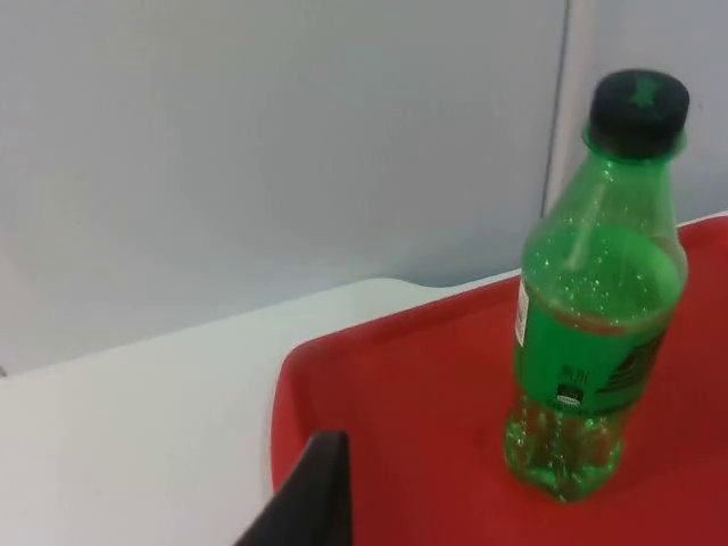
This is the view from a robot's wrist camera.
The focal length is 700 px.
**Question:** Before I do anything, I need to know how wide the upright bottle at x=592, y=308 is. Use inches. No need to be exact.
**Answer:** 2

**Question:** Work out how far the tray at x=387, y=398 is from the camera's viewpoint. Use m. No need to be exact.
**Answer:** 0.43

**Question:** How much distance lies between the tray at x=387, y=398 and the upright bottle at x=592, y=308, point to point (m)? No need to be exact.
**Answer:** 0.19

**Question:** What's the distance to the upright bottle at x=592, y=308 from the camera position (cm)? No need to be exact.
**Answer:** 26

